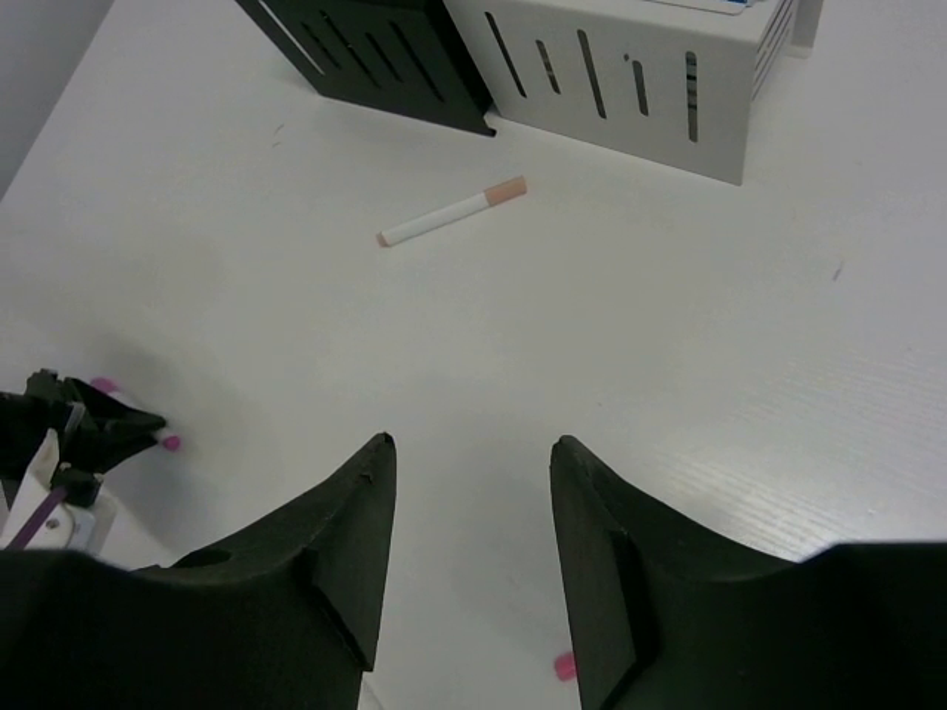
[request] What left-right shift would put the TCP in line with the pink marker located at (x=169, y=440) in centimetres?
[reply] 25.8 centimeters to the left
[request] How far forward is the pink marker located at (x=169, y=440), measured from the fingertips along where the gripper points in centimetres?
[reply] 18.9 centimeters
